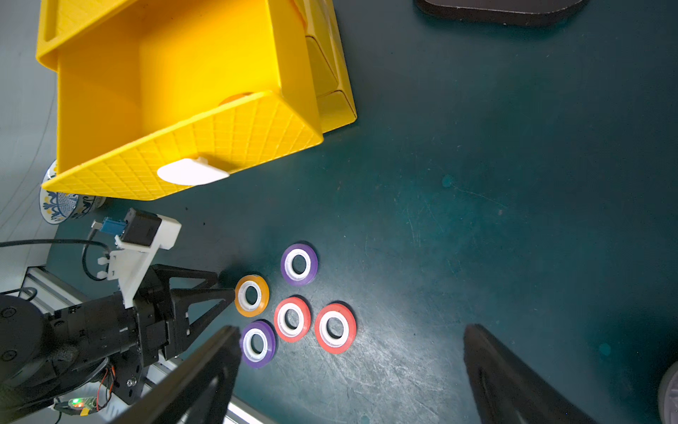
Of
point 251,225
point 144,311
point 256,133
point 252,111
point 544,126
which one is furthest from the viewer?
point 251,225

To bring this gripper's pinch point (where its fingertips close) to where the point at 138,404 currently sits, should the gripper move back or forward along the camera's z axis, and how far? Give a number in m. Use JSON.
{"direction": "back", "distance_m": 0.036}

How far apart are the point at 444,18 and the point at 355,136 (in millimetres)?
190

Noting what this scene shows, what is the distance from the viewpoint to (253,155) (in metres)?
0.18

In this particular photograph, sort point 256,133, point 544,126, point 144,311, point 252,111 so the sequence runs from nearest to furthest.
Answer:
1. point 252,111
2. point 256,133
3. point 144,311
4. point 544,126

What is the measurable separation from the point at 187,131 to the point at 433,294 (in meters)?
0.28

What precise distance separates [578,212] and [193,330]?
1.483 ft

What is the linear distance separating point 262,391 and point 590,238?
0.43m

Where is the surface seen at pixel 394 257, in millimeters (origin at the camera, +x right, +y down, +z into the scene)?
(66, 58, 299)

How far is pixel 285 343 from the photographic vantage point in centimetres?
32.4

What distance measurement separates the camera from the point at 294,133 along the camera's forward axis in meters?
0.16

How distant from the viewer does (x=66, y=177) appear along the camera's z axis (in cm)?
15.9

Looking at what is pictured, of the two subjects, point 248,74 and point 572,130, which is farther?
point 572,130

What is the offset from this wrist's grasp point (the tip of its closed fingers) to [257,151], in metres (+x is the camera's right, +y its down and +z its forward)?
(-0.066, -0.090, 0.078)

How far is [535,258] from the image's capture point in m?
0.26

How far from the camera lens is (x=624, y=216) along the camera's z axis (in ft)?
0.79

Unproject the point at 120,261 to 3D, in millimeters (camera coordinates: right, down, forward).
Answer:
(-232, 52, 248)

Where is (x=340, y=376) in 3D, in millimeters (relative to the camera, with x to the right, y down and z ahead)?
(-3, 195, 297)

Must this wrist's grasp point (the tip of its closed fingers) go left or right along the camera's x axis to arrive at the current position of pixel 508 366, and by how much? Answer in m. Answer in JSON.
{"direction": "right", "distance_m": 0.045}

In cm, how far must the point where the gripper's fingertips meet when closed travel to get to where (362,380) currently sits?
24.3

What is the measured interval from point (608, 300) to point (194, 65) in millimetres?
452

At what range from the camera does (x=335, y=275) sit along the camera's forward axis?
318mm

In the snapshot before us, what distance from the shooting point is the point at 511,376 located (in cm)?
6.9

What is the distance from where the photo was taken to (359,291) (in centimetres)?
30.5

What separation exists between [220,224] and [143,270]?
141 mm

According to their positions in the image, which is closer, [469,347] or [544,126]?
[469,347]

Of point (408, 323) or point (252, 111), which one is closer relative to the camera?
point (252, 111)
